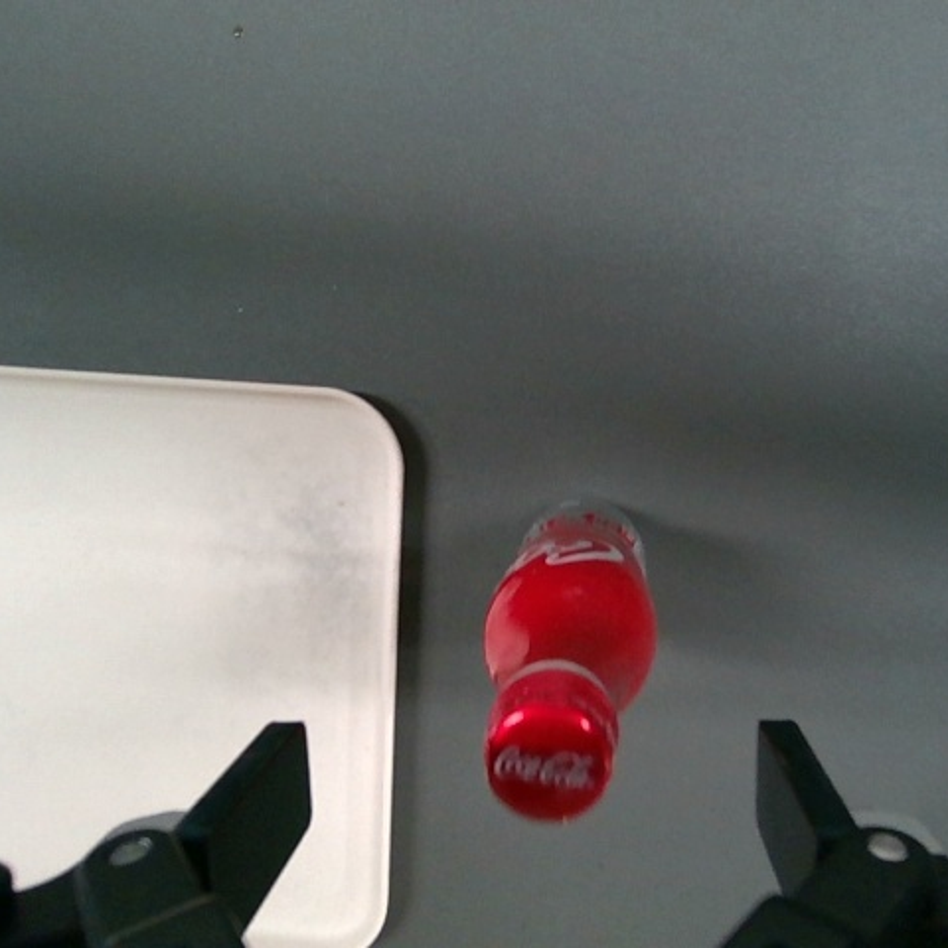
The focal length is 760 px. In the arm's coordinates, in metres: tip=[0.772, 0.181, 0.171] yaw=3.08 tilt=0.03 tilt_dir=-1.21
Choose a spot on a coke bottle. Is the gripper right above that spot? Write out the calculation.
Coke bottle: at (569, 629)
Where the gripper would land: (524, 736)
Offset right in the image: about 0.008 m
Offset up in the image: about 0.009 m
Image right, in the arm's axes = (cos(yaw), sin(yaw)) = (cos(3.08), sin(3.08)) = (-0.998, 0.062)
Image up, in the arm's axes = (-sin(yaw), cos(yaw)) = (-0.062, -0.998)
Move = offset right * image right + offset up * image up = 0.008 * (-0.998, 0.062) + 0.009 * (-0.062, -0.998) = (-0.009, -0.008) m
New position = tip + move = (0.772, 0.181) + (-0.009, -0.008) = (0.763, 0.173) m
Length of the move = sqrt((-0.009)^2 + (-0.008)^2) = 0.012 m
Lined up (within 0.02 m)? 0.012 < 0.02, so yes
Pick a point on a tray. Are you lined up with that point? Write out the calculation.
Tray: at (129, 593)
Where the gripper would land: (524, 736)
Offset right in the image: about -0.192 m
Offset up in the image: about -0.016 m (as if seen from straight overhead; perspective puts the point's pixel above the landing spot)
Image right, in the arm's axes = (cos(yaw), sin(yaw)) = (cos(3.08), sin(3.08)) = (-0.998, 0.062)
Image up, in the arm's axes = (-sin(yaw), cos(yaw)) = (-0.062, -0.998)
Move = offset right * image right + offset up * image up = -0.192 * (-0.998, 0.062) + (-0.016) * (-0.062, -0.998) = (0.193, 0.004) m
New position = tip + move = (0.772, 0.181) + (0.193, 0.004) = (0.965, 0.185) m
Length of the move = sqrt(0.193^2 + 0.004^2) = 0.193 m
Lined up (within 0.02 m)? 0.193 >= 0.02, so no
